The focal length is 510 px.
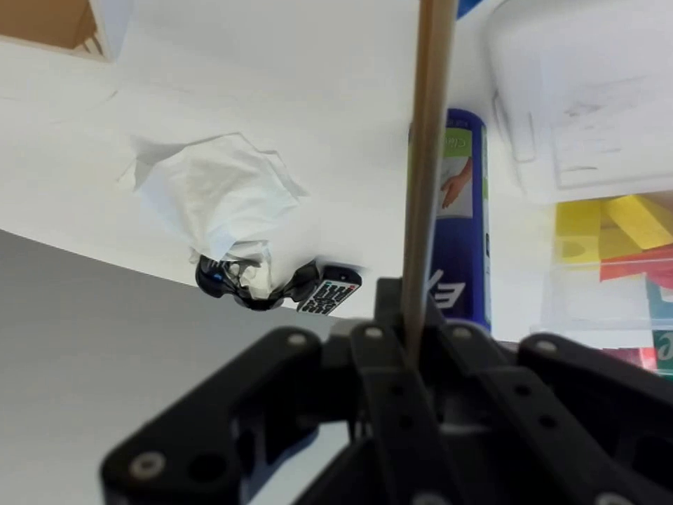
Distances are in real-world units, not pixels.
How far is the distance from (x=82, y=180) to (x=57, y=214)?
11.6 cm

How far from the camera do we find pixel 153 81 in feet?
1.060

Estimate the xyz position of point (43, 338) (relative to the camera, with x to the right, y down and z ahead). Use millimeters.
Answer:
(-1243, 365, 2102)

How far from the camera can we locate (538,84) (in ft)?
0.946

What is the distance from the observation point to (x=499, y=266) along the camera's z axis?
591mm

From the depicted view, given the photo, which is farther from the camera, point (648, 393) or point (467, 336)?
point (467, 336)

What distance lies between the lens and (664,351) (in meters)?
0.522

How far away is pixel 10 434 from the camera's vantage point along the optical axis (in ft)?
6.391

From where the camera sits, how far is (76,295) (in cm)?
220.8

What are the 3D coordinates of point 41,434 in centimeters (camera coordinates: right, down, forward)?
(-119.0, 73.4, 199.2)

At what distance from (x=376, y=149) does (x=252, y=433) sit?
0.306 metres

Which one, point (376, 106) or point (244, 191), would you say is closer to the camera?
point (376, 106)

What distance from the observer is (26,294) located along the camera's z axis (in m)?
2.128

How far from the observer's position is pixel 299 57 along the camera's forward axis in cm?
29.4

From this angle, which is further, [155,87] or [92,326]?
[92,326]

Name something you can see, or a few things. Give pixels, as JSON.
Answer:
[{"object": "straws", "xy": [429, 140]}]

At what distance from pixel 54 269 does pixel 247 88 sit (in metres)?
2.236

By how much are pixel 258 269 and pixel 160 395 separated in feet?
5.907
